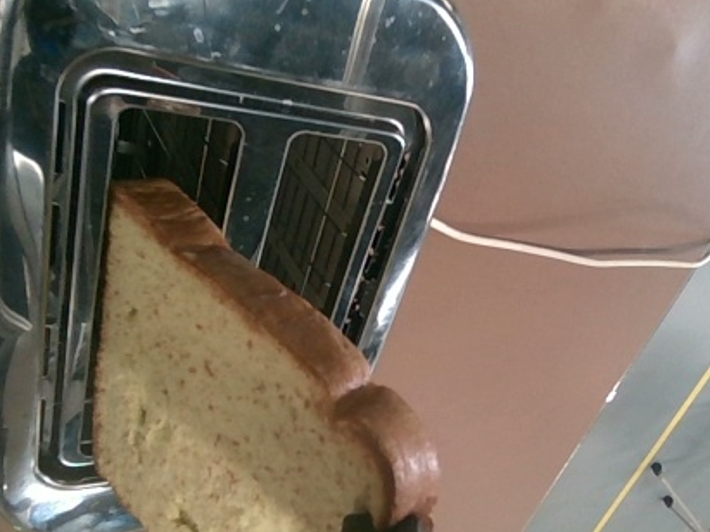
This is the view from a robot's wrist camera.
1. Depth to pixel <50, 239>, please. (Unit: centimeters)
Roughly 20.9 cm.
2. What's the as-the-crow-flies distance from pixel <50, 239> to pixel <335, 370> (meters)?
approx 0.102 m
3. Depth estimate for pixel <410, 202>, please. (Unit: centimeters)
25.6 cm.
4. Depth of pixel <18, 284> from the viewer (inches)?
Its depth is about 8.4 in.
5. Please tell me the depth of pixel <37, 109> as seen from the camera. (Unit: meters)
Maybe 0.188 m.
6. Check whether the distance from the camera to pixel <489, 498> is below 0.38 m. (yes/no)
No.
